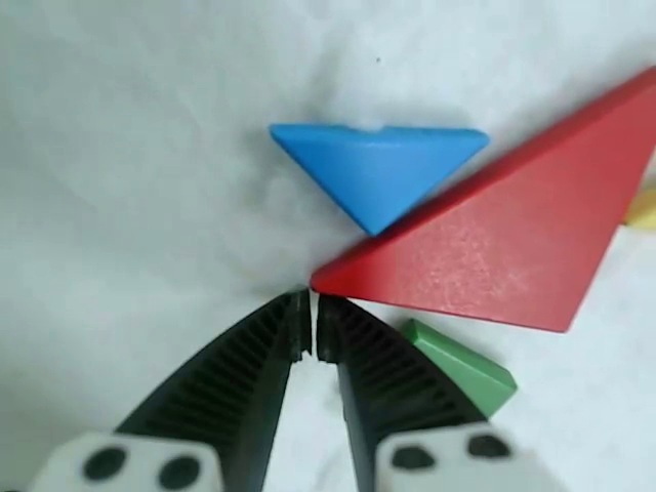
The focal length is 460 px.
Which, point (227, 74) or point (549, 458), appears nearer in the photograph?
point (227, 74)

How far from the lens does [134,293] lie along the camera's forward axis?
123 mm

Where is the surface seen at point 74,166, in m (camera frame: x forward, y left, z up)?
(0.110, 0.062, 0.019)

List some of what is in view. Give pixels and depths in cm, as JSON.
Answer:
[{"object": "light blue triangle", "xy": [379, 164], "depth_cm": 10.2}, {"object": "red triangle", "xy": [491, 252], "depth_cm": 11.2}]

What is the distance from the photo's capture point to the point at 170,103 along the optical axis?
105mm

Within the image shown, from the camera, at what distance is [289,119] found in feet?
0.351

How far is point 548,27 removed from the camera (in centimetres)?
10.1

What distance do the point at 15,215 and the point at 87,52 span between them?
45 millimetres

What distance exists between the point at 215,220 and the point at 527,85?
80 mm

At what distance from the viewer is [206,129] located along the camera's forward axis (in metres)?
0.107

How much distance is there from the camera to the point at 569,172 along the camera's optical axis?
0.105 meters

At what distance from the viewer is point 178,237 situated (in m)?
0.117

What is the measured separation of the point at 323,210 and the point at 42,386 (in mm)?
97

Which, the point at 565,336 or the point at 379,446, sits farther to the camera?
the point at 565,336

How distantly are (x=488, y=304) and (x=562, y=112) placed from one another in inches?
1.94

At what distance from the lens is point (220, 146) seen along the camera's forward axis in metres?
0.109

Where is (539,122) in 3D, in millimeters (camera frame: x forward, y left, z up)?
(109, -47, 29)

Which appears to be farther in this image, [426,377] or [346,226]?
[346,226]
